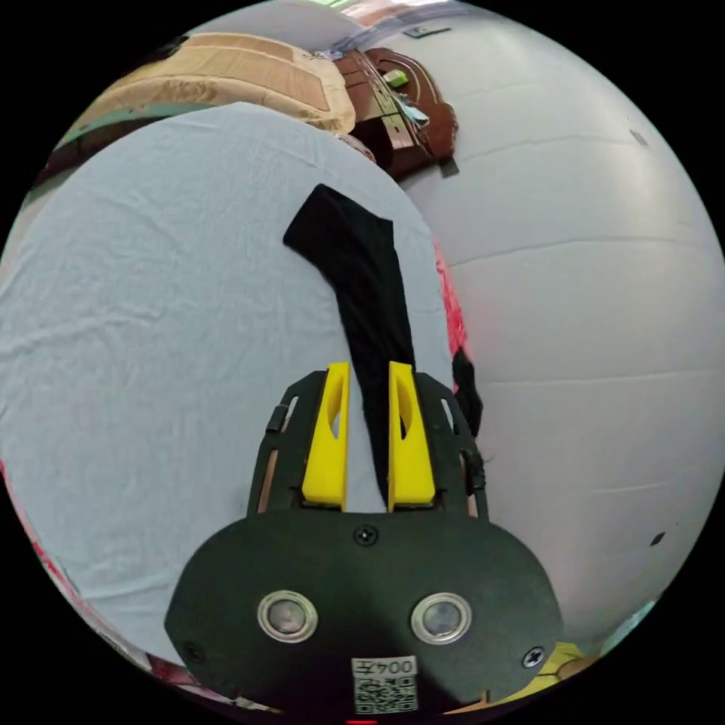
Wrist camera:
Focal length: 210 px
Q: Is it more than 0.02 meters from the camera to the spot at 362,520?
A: Yes.
